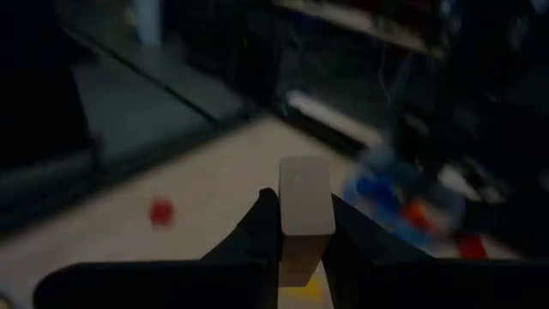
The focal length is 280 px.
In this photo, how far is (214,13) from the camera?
9.692ft

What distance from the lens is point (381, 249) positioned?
0.204 ft

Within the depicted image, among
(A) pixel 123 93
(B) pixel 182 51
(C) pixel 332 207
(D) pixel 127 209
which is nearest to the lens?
(C) pixel 332 207

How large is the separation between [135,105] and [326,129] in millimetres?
2021

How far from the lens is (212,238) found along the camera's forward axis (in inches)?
17.73

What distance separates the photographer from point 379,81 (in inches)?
132.01

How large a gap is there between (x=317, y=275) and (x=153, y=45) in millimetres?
3648

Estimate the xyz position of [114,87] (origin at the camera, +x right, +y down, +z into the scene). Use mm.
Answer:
(-1423, -605, 2422)

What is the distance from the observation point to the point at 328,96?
118.01 inches

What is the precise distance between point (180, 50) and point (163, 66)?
1.768ft

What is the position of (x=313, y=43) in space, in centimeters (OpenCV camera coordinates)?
(49.2, -149.9, 365.9)

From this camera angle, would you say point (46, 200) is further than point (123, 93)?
No

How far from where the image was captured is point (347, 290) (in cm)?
7.1

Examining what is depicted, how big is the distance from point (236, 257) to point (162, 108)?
2.46 metres

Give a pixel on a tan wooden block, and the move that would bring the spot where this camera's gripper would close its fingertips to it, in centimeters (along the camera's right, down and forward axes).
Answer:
(306, 199), offset (-0.1, -0.6, -2.8)

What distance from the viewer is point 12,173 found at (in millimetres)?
1488

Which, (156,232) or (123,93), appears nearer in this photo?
(156,232)

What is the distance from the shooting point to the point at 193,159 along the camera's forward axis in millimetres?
594
